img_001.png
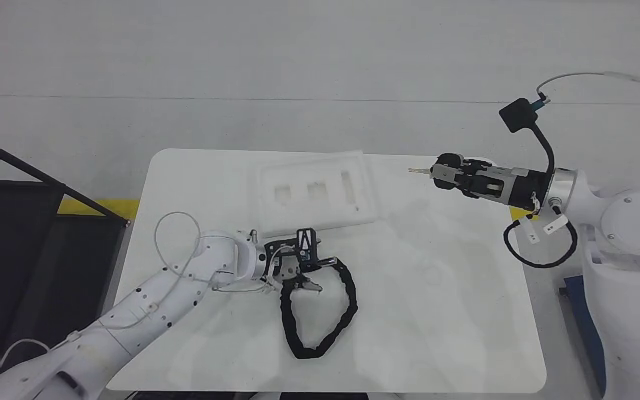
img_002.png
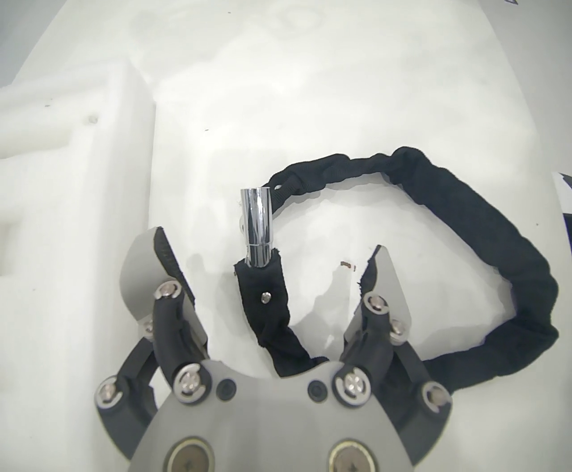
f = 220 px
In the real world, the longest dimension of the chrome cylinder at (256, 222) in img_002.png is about 0.047 m.
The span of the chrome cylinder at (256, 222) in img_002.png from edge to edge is 0.018 m.
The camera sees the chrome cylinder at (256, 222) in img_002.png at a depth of 0.126 m.
